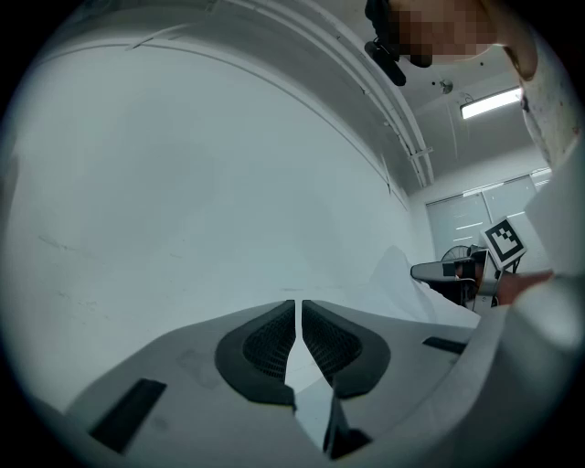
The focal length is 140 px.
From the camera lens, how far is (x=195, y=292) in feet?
0.898

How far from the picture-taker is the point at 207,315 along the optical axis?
27.7cm

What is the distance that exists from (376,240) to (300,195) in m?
0.662

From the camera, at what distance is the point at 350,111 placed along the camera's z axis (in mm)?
1398

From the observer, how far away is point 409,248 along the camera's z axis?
1.517 metres

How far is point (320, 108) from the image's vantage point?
831mm

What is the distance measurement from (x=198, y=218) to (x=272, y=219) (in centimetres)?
21.8

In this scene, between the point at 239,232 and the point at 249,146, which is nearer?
the point at 239,232

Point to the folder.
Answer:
[307,389]

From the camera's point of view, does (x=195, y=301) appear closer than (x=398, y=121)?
Yes

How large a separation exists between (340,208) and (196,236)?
24.45 inches

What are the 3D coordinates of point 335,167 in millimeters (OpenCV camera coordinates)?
(230, -370, 732)

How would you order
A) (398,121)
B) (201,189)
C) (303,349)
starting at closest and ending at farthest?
(201,189)
(303,349)
(398,121)

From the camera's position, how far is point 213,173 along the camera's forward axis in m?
0.352

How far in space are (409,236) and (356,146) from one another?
1497 mm

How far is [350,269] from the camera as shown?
0.630 meters

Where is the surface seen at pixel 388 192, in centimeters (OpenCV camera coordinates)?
(104.1, -44.1, 132.3)

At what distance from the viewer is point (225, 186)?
0.367 m
